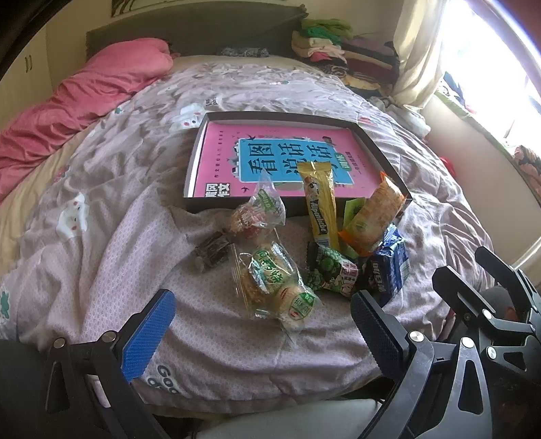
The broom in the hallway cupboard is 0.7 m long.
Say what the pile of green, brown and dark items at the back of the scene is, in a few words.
A stack of folded cloths
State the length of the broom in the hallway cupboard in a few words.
0.7 m
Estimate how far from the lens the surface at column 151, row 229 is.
~19.0 centimetres
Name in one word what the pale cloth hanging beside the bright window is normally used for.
Shading
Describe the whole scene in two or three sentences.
A pale, patterned cover is spread over what looks like a bed, with a dark-edged pink panel and several shiny wrapped packs lying on it. Black gripper parts with blue pads reach in from the bottom and right edges. Folded cloths are stacked at the back, near a bright window with a curtain.
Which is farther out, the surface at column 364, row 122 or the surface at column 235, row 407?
the surface at column 364, row 122
